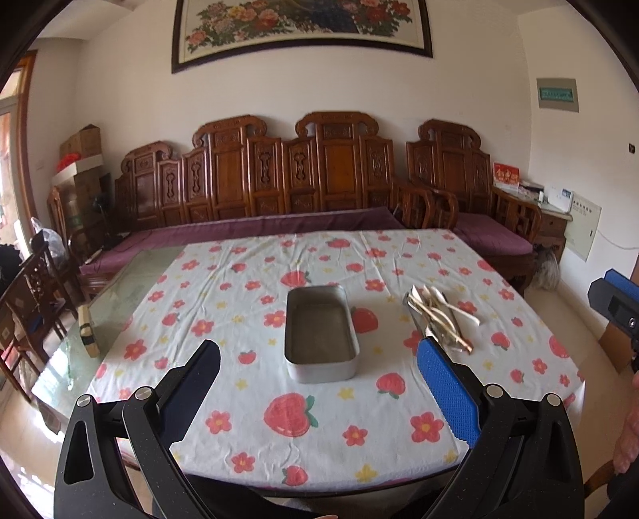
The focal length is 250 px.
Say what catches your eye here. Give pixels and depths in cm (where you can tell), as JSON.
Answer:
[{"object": "flowered tablecloth", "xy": [256, 311], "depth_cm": 54.7}, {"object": "small brush", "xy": [87, 331]}, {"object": "empty metal tin", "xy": [320, 333], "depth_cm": 48.1}, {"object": "carved wooden bench", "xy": [280, 184], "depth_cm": 144.9}]

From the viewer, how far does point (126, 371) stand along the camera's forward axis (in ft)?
1.21

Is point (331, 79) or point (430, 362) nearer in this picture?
point (430, 362)

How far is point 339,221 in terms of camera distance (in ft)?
4.31

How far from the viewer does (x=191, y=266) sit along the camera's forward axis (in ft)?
2.44

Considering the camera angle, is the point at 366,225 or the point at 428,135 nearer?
the point at 366,225

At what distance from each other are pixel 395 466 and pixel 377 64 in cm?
188.0

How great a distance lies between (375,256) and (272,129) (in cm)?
116.3

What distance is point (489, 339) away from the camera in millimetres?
422

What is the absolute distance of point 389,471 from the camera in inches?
9.45

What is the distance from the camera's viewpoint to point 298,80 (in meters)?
1.21

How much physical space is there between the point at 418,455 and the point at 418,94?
1833 mm

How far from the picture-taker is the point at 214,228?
1368 millimetres

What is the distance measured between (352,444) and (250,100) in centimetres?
173.8

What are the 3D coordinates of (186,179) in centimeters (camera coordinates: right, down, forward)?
(-90.6, -63.3, 141.6)

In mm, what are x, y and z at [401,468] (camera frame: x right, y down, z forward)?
(113, 268, 241)

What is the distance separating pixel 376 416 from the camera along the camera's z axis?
32.1cm

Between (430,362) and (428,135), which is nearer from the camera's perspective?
(430,362)
